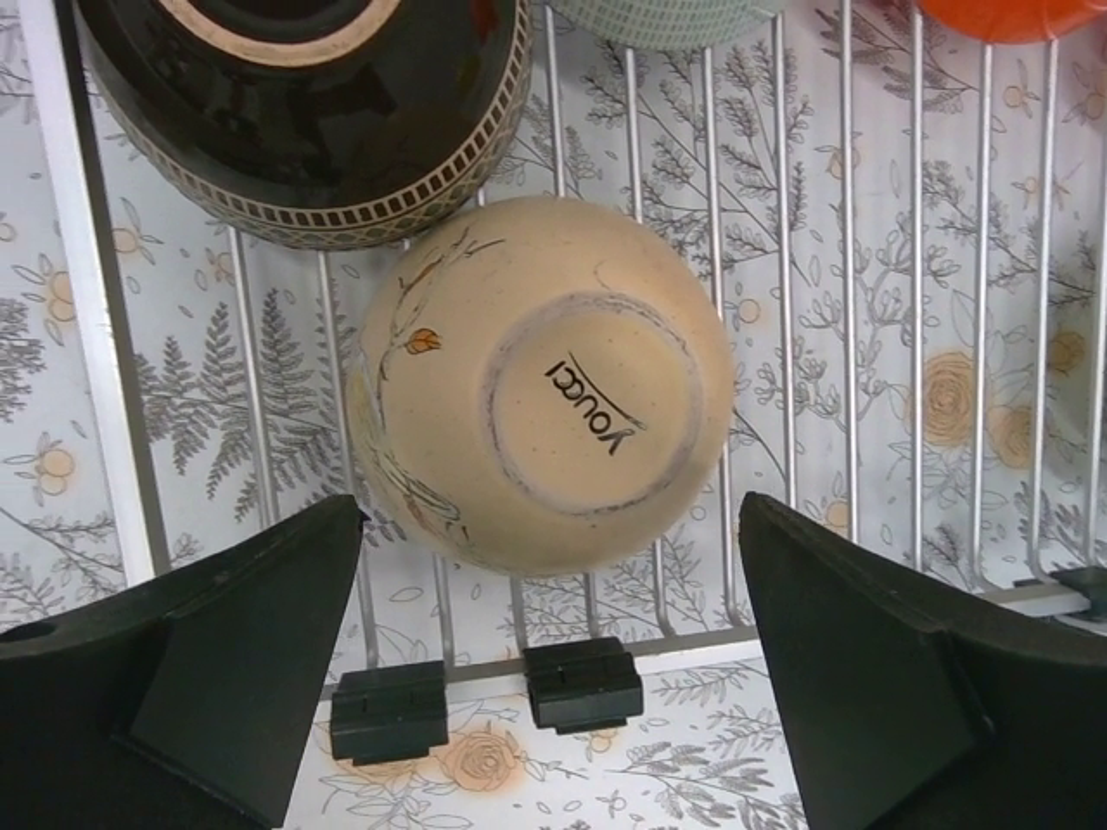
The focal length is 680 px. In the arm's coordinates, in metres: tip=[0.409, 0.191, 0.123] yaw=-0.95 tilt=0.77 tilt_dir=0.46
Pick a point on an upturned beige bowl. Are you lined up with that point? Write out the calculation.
Upturned beige bowl: pixel (545, 407)
Going straight down, the gripper lands at: (547, 509)
Error right in the image ~ -0.001 m
Error up in the image ~ 0.023 m
Image right, in the arm's axes = (cos(yaw), sin(yaw)) = (cos(-0.95), sin(-0.95)) = (0.582, -0.813)
Image up, in the arm's axes = (-sin(yaw), cos(yaw)) = (0.813, 0.582)
Move = error right * image right + error up * image up = -0.001 * (0.582, -0.813) + 0.023 * (0.813, 0.582) = (0.018, 0.014) m
New position = tip + move = (0.409, 0.191) + (0.018, 0.014) = (0.427, 0.205) m
Length of the move = sqrt(0.018**2 + 0.014**2) = 0.023 m
Lined up (within 0.02 m)? 0.023 >= 0.02, so no
